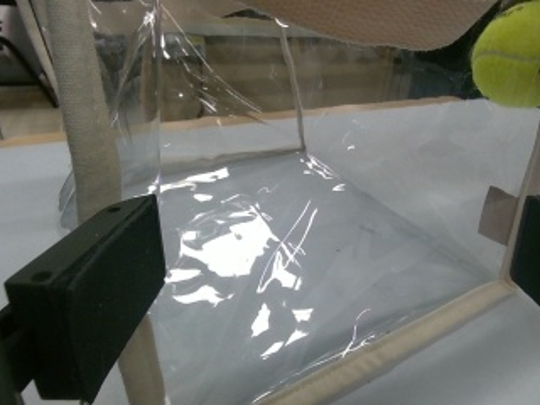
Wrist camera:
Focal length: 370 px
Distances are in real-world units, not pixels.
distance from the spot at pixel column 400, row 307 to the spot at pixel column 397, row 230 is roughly 0.08 metres
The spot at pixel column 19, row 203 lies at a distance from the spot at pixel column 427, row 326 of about 0.30 metres.
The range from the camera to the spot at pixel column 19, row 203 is 0.29 metres.
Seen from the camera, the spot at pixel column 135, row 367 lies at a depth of 0.10 metres.
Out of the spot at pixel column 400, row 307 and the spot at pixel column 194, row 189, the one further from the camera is the spot at pixel column 194, row 189.
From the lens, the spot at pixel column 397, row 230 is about 0.27 metres away.
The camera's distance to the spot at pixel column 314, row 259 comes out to 0.24 metres.
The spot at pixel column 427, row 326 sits 0.18 metres from the camera.
